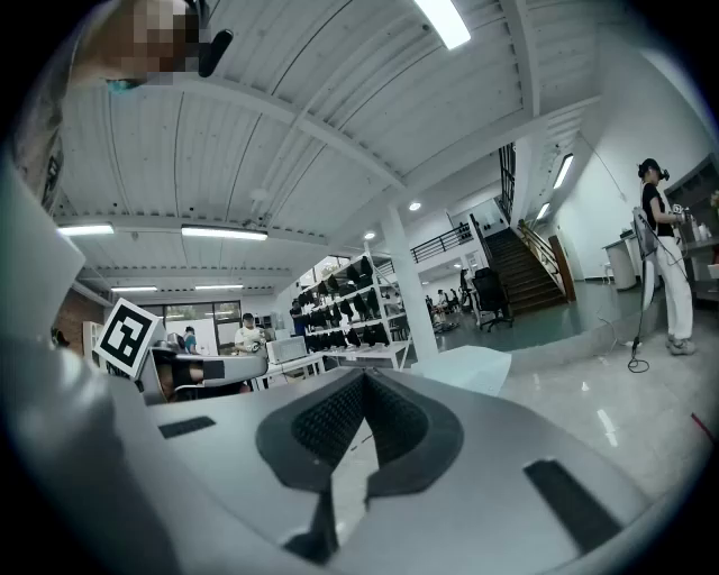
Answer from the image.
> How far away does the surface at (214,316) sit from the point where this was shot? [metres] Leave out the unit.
4.59
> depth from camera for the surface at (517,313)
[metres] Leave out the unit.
2.77
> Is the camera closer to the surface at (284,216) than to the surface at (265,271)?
yep
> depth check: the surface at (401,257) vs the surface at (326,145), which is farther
surface at (401,257)
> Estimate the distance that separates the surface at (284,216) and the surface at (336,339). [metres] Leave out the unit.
2.14
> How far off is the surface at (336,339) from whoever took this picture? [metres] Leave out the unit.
2.49
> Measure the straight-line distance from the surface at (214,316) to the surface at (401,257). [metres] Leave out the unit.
6.17
